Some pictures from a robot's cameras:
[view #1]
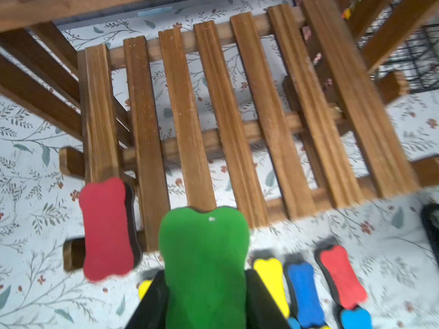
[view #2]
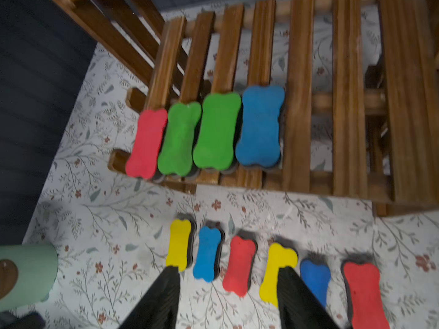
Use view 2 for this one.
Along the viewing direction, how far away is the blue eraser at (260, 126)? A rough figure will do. The camera is separated from the blue eraser at (260, 126) by 179 millimetres.
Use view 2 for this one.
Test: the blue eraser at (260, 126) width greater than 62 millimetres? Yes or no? no
